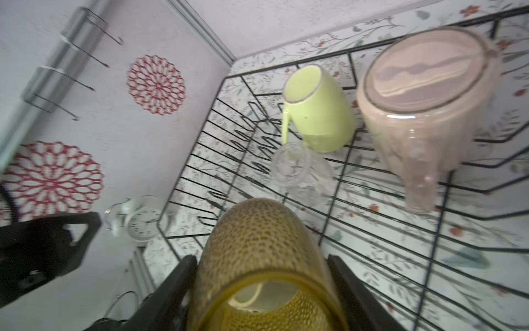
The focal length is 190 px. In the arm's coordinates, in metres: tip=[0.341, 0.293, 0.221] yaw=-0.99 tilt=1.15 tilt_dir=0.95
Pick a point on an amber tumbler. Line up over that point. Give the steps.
Amber tumbler: at (269, 266)
Going straight down, the gripper lands at: (263, 267)
Gap right in the image ≈ 0.023 m
Gap up in the image ≈ -0.002 m
Image right, in the arm's axes = (cos(yaw), sin(yaw)) = (cos(-0.99), sin(-0.99)) = (0.549, -0.836)
Image up, in the arm's axes = (-sin(yaw), cos(yaw)) = (0.836, 0.549)
Move = gap right × image right + gap up × image up = 0.023 × (0.549, -0.836) + (-0.002) × (0.836, 0.549) = (0.011, -0.020) m
New position = tip + move = (0.341, 0.293) + (0.011, -0.020) = (0.352, 0.273) m
Length of the move = √(0.011² + (-0.020)²) = 0.023 m
Already lined up (within 0.02 m)? 0.023 ≥ 0.02, so no
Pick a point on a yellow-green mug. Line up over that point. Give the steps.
Yellow-green mug: at (318, 109)
Going straight down, the gripper lands at: (263, 267)
Gap right in the image ≈ 0.017 m
Gap up in the image ≈ 0.167 m
Image right, in the arm's axes = (cos(yaw), sin(yaw)) = (cos(-0.99), sin(-0.99)) = (0.549, -0.836)
Image up, in the arm's axes = (-sin(yaw), cos(yaw)) = (0.836, 0.549)
Move = gap right × image right + gap up × image up = 0.017 × (0.549, -0.836) + 0.167 × (0.836, 0.549) = (0.149, 0.077) m
New position = tip + move = (0.341, 0.293) + (0.149, 0.077) = (0.490, 0.370) m
Length of the move = √(0.149² + 0.077²) = 0.168 m
Already lined up (within 0.02 m)? 0.168 ≥ 0.02, so no
